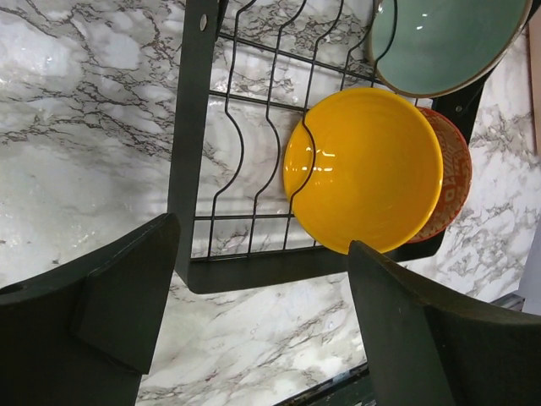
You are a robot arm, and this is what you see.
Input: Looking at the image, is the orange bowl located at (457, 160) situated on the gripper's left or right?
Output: Right, as far as I can tell.
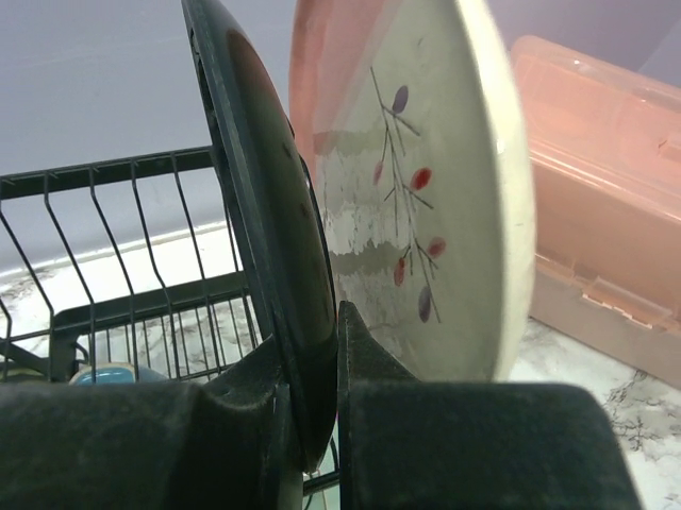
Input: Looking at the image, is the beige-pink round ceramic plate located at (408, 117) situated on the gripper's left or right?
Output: Right, as far as I can tell.
